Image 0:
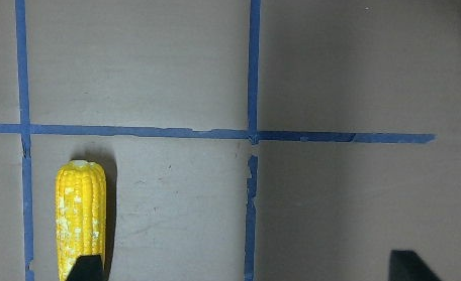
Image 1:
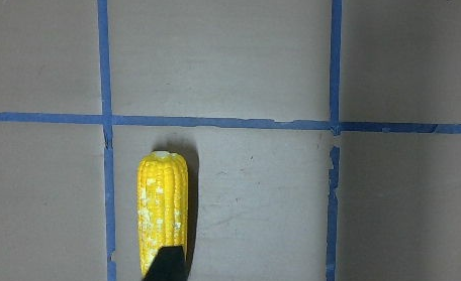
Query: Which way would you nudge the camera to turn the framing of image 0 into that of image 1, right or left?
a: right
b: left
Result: b
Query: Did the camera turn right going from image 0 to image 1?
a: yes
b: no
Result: b
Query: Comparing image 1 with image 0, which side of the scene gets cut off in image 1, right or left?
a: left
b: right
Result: b
